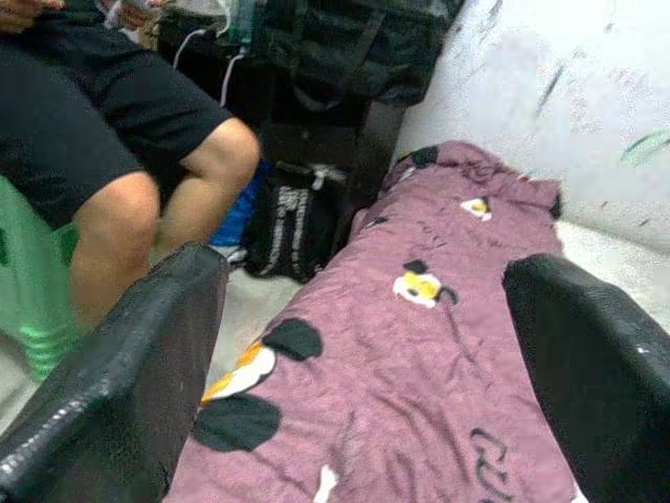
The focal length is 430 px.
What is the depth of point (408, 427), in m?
0.506
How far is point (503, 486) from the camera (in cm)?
45.3
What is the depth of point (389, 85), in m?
1.040
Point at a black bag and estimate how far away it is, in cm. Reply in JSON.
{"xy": [373, 49], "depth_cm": 100.1}
